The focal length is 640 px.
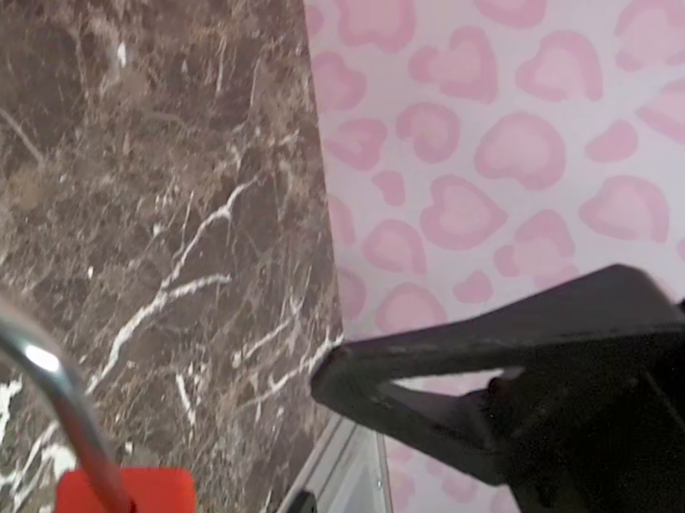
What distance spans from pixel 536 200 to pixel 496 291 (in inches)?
3.82

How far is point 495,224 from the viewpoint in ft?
2.350

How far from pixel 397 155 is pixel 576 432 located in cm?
53.6

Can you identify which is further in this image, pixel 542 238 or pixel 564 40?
pixel 542 238

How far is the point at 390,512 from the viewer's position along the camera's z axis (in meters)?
0.845

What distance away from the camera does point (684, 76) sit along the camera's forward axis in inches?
24.98

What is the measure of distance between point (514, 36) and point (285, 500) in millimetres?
432

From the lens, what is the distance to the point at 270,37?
0.532 m

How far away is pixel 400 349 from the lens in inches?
6.12

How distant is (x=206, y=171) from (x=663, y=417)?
310mm

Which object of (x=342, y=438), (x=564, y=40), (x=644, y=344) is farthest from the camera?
(x=342, y=438)

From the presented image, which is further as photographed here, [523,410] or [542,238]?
[542,238]

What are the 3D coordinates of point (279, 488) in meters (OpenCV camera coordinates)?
(-0.057, 0.179, 0.558)

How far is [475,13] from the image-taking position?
2.134 feet

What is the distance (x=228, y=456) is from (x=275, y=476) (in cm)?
8.7

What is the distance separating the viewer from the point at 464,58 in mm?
668

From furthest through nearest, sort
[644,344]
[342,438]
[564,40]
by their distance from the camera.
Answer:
[342,438] > [564,40] > [644,344]

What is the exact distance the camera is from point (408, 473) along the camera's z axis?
2.760ft

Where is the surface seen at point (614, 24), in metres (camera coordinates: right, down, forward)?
(0.210, -0.184, 0.630)

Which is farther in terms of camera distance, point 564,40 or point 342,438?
point 342,438

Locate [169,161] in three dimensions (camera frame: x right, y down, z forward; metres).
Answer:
(-0.107, -0.055, 0.391)

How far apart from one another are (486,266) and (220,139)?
0.363 m

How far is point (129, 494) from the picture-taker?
0.090m
